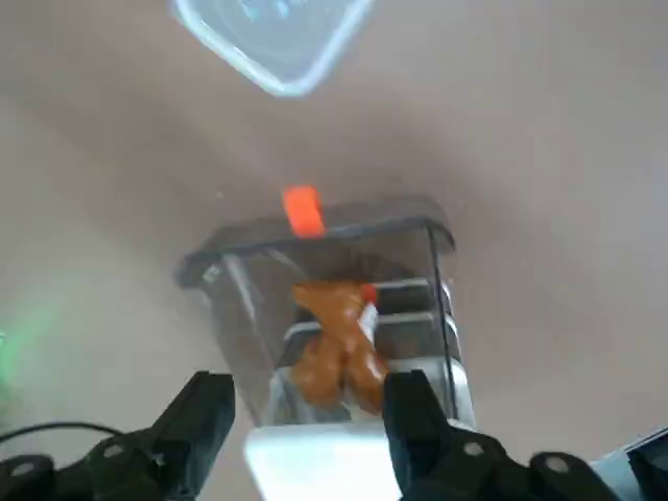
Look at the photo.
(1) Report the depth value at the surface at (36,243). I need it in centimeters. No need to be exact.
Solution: 38
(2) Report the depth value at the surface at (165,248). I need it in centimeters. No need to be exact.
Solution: 36
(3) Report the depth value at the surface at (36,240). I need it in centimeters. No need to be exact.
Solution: 38
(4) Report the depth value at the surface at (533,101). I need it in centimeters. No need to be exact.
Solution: 27
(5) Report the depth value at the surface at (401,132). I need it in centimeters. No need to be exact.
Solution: 29
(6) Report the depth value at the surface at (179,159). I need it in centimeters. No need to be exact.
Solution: 32
